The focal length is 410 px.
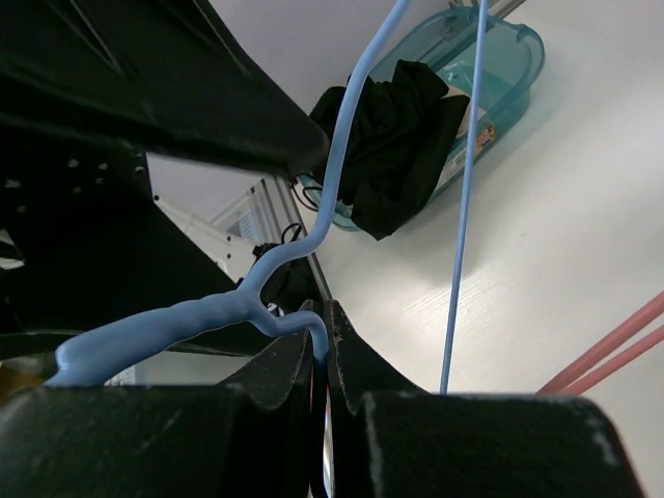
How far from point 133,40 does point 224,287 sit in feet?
0.315

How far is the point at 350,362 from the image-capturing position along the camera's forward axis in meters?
0.088

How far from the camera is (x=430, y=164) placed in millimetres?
499

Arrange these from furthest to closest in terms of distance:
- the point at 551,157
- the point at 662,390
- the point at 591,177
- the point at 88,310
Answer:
1. the point at 551,157
2. the point at 591,177
3. the point at 662,390
4. the point at 88,310

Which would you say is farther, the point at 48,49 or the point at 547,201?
the point at 547,201

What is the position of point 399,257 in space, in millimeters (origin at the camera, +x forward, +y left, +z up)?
(592, -99, -8)

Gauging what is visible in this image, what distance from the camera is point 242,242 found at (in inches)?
21.05

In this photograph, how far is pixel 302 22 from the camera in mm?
630

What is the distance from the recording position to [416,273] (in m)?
0.566

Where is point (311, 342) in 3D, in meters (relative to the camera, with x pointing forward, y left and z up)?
(0.101, 0.005, -0.022)

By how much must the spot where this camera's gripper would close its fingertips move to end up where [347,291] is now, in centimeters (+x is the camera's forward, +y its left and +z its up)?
(47.3, -2.7, -3.9)

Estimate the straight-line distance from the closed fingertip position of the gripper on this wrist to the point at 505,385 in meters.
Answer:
0.378

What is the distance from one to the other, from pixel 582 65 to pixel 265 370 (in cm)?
65.3

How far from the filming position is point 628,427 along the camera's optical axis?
0.375 metres

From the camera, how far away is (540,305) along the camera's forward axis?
1.510 feet

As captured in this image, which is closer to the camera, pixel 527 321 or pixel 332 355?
pixel 332 355

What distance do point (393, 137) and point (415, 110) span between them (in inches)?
1.68

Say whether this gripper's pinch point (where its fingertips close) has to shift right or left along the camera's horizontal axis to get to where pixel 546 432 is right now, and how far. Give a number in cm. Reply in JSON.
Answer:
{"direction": "right", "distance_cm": 2.0}

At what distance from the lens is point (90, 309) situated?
0.447 ft

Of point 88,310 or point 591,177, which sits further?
point 591,177

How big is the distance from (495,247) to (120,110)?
20.19 inches

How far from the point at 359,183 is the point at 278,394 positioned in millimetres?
479

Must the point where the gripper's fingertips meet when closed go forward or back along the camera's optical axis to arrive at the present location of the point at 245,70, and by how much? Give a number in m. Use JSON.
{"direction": "back", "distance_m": 0.067}

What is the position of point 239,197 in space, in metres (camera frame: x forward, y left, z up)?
(0.869, 0.198, 0.117)

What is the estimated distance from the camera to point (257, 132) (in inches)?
2.87

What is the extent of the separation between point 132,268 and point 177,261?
1.6 cm

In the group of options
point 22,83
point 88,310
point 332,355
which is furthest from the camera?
point 88,310
